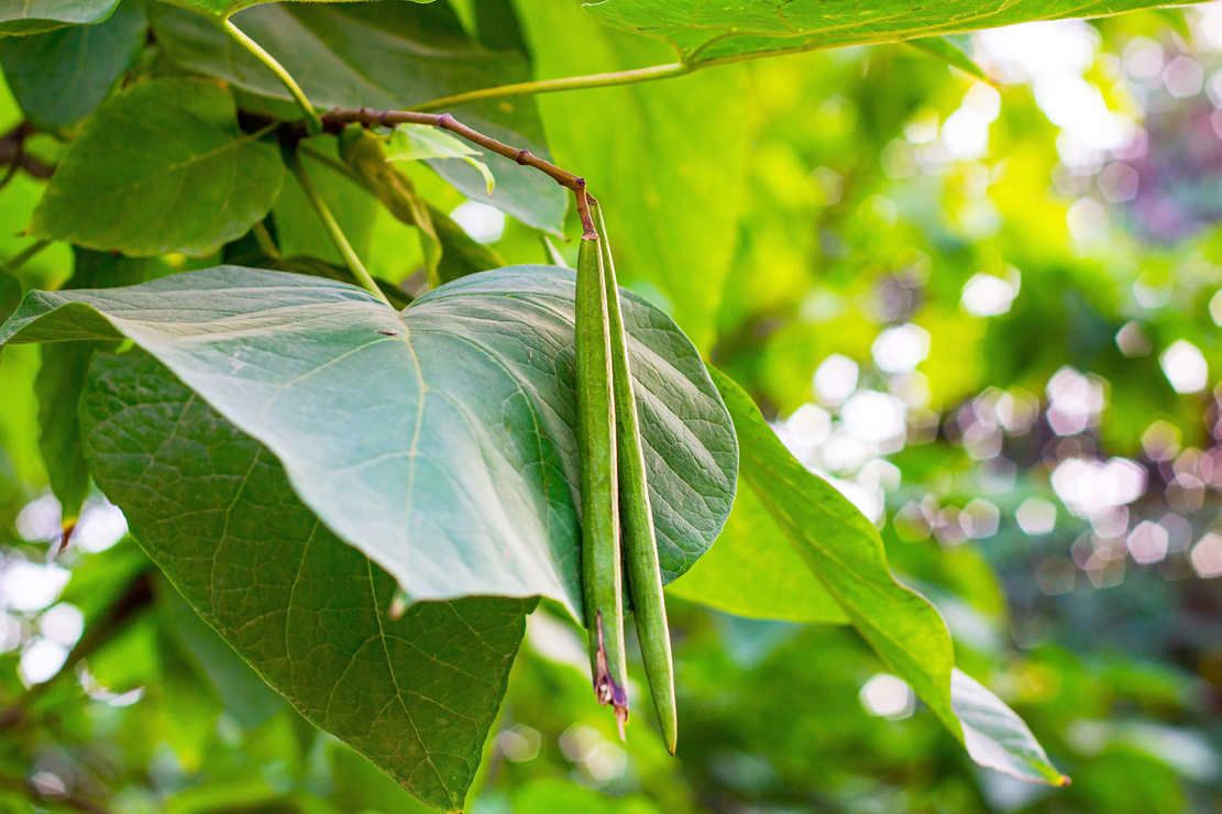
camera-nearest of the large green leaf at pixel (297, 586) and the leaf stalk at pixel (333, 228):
The large green leaf
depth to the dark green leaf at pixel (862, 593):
0.599 meters
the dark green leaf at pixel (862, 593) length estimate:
0.259 meters
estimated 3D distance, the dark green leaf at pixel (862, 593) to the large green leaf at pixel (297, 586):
0.272 meters
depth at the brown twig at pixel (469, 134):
0.513 meters
